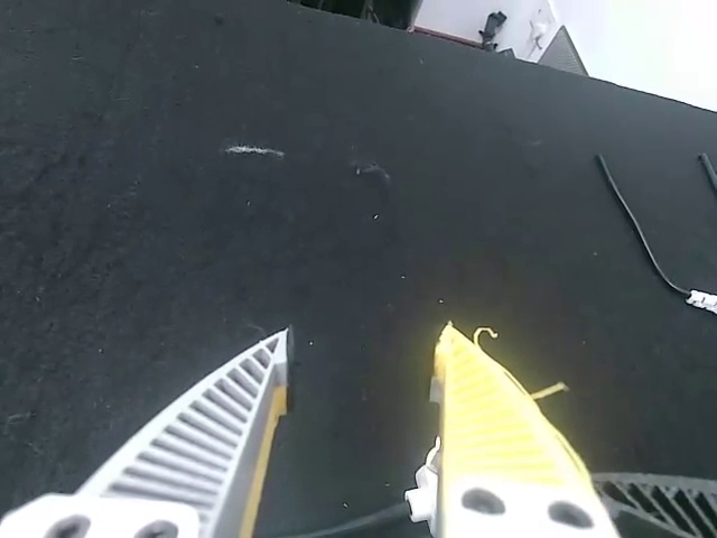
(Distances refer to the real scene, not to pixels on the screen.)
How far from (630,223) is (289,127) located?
0.746 feet

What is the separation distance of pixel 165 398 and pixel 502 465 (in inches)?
6.23

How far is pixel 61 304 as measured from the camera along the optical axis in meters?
0.215

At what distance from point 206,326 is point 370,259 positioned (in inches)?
3.57

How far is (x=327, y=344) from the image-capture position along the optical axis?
0.770 ft

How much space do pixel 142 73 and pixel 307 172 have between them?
0.116 m

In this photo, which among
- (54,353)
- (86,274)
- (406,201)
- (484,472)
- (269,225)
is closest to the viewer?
(484,472)

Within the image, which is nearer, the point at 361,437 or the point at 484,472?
the point at 484,472

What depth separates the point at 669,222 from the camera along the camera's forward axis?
343mm

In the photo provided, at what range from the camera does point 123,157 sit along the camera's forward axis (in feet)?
0.872

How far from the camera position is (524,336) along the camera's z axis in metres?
0.264

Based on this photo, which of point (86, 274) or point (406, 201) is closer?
point (86, 274)

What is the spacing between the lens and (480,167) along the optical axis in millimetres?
330

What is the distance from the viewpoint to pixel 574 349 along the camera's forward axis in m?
0.267

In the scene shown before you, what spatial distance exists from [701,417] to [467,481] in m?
0.249

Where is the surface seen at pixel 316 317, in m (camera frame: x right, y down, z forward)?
(-0.014, 0.027, 0.241)

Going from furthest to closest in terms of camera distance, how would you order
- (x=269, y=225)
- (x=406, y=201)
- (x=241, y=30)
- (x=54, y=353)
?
(x=241, y=30), (x=406, y=201), (x=269, y=225), (x=54, y=353)

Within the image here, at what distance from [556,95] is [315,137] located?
0.687 feet

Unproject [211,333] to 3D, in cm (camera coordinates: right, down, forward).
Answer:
(-5.9, 3.2, 22.4)

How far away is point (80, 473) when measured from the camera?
0.184 metres

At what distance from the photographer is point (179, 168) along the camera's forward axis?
0.270 m

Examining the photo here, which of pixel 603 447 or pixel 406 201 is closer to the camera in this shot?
pixel 603 447

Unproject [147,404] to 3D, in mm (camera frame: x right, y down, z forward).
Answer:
(-78, 56, 202)
